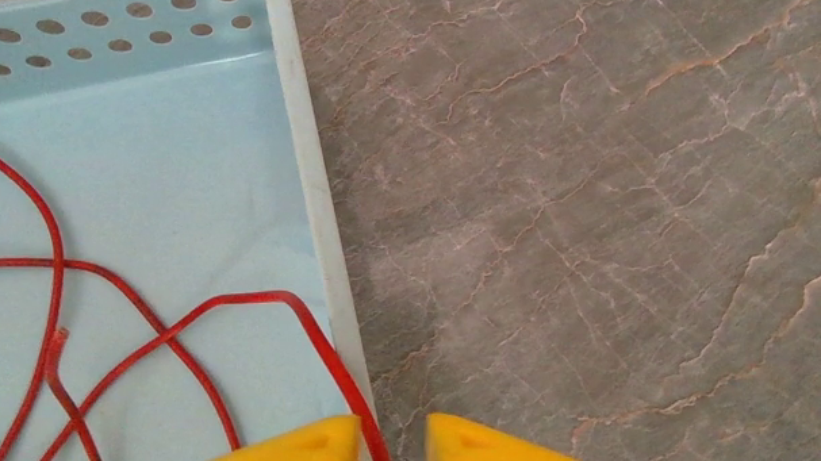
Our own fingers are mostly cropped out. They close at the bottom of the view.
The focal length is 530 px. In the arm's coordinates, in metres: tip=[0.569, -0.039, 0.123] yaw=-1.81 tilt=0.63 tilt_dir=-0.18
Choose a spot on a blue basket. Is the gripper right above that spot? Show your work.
Blue basket: at (139, 88)
Spot straight below the gripper: (405, 385)
Offset right in the picture ≈ -0.102 m
Offset up in the picture ≈ 0.111 m
Picture right, in the arm's axes = (cos(yaw), sin(yaw)) = (cos(-1.81), sin(-1.81)) = (-0.237, -0.972)
Picture up, in the arm's axes = (-sin(yaw), cos(yaw)) = (0.972, -0.237)
Move = offset right * picture right + offset up * picture up = -0.102 * (-0.237, -0.972) + 0.111 * (0.972, -0.237) = (0.132, 0.073) m
Target = tip + move = (0.569, -0.039) + (0.132, 0.073) = (0.701, 0.034) m
Distance to move = sqrt(0.132^2 + 0.073^2) = 0.151 m
Lined up (within 0.02 m)? 0.151 >= 0.02, so no
